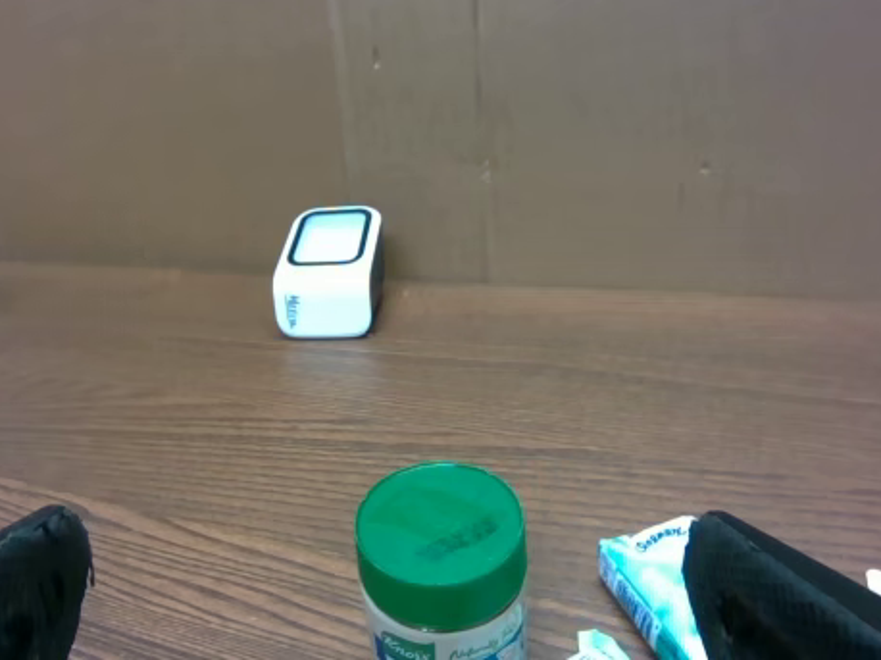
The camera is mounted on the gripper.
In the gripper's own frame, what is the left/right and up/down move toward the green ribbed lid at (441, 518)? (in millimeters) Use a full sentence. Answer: Move the gripper 19 millimeters to the right and 101 millimeters down.
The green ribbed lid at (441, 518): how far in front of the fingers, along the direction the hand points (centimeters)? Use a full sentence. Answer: Ignoring sideways offset, the green ribbed lid at (441, 518) is ahead of the fingertips along the approach axis by 11.3 centimeters.
